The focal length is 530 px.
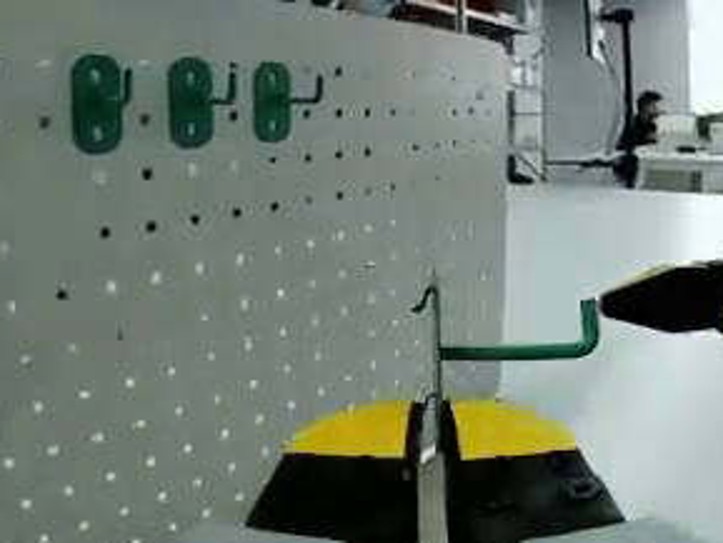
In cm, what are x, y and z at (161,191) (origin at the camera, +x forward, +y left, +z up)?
(24.6, 9.9, 3.5)

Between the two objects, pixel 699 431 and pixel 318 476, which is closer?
pixel 318 476

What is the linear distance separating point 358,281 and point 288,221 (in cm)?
7.6

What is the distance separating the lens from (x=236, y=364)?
11.82 inches

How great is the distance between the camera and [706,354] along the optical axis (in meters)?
0.57

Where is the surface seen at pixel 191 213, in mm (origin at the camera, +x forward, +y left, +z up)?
(261, 87, 26)

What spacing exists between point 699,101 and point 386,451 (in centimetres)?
570.9

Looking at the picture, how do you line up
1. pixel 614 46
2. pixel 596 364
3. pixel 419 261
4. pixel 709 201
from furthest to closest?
pixel 614 46, pixel 709 201, pixel 596 364, pixel 419 261

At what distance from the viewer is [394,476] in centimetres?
8.2

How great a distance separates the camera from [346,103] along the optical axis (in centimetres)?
32.2

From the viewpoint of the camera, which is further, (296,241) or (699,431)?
(699,431)

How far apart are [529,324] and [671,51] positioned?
5209 millimetres

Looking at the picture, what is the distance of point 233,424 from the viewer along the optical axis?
30.7 centimetres

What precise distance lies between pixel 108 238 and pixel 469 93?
31.2 centimetres

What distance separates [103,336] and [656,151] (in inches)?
157.90

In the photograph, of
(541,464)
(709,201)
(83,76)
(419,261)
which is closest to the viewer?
(541,464)

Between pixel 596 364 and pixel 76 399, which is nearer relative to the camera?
pixel 76 399

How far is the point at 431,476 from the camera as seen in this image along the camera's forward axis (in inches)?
17.54

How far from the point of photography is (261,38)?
0.872 ft

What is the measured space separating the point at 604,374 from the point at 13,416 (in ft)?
1.93

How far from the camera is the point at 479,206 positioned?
0.46 m

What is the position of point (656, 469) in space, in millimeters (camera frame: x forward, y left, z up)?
(399, -251, -192)

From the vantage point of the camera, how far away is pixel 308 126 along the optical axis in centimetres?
30.5
